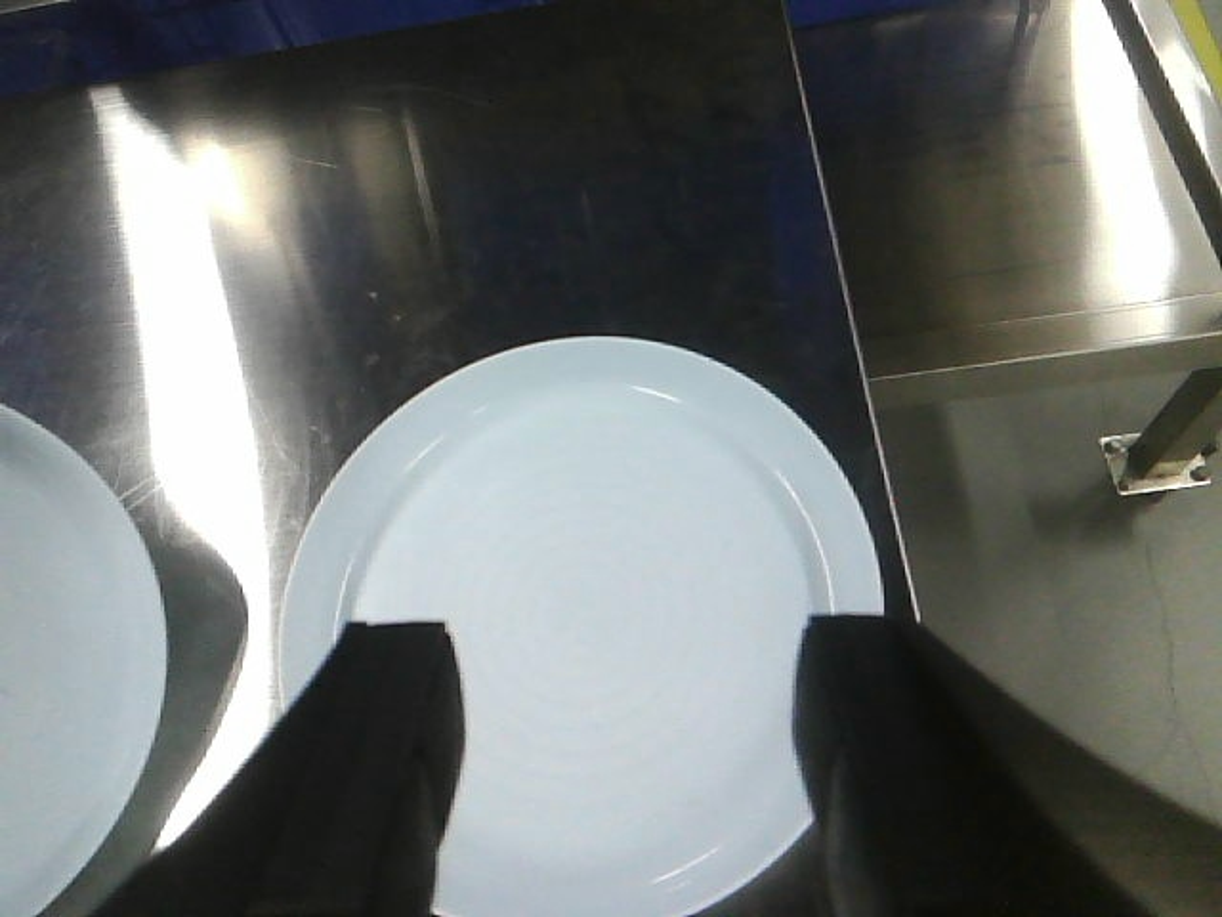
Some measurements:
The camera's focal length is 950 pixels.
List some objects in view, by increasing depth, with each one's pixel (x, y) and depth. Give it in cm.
- white plate: [625, 549], 31.0 cm
- white plate: [83, 635], 32.7 cm

